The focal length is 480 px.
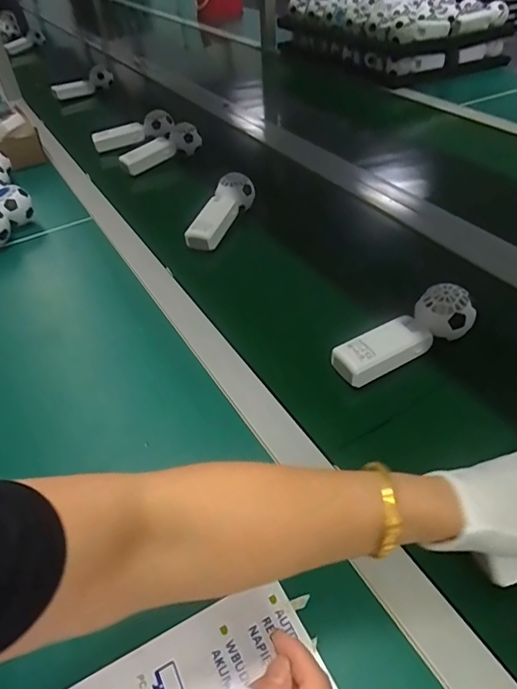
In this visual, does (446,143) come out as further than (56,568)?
Yes

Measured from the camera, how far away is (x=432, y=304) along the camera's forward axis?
52.3 cm

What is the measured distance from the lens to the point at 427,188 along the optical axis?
5.023 feet

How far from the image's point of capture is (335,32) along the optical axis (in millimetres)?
1377

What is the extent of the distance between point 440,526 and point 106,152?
0.994 metres

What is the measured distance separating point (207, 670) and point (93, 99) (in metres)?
1.442

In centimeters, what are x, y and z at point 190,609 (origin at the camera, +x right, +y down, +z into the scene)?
(-5.0, 19.5, 35.1)

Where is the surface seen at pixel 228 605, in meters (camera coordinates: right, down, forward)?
(-0.022, 0.193, 0.351)

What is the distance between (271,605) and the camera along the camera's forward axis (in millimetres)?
351

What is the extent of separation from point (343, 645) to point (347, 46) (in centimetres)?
148.6

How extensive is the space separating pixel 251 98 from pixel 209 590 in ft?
5.544

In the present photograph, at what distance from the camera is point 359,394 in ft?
3.657

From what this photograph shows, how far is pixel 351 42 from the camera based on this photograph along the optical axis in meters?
1.345

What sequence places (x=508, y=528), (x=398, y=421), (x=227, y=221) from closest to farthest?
(x=508, y=528)
(x=227, y=221)
(x=398, y=421)

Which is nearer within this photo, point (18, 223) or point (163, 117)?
point (18, 223)

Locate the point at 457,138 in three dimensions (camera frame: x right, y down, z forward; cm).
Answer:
(57.4, -59.7, 138.0)

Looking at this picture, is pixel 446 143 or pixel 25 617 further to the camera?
pixel 446 143

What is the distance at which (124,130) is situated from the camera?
39.79 inches

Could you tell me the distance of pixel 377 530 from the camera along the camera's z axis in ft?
0.957

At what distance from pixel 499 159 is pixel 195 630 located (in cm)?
136.5

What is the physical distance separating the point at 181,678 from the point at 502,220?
140.5 centimetres

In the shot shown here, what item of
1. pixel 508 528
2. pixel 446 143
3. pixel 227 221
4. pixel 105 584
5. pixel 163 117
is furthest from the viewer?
pixel 446 143

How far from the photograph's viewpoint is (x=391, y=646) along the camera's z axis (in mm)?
336
